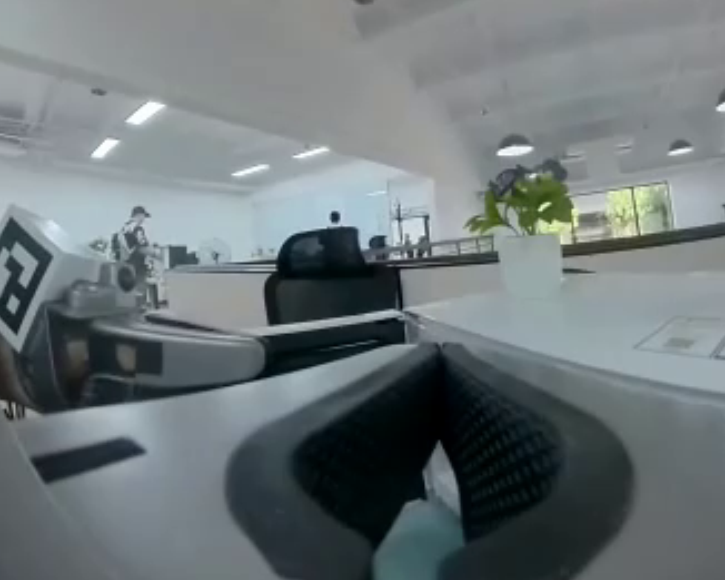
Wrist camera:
The surface at [623, 52] lies at roughly 2590 millimeters from the camera.
The surface at [719, 387] lies at roughly 97 millimeters from the camera.
The surface at [539, 352] lies at roughly 199 millimeters from the camera.
The surface at [203, 361] lies at roughly 201 millimeters from the camera.
The surface at [510, 21] lies at roughly 2613 millimeters from the camera.
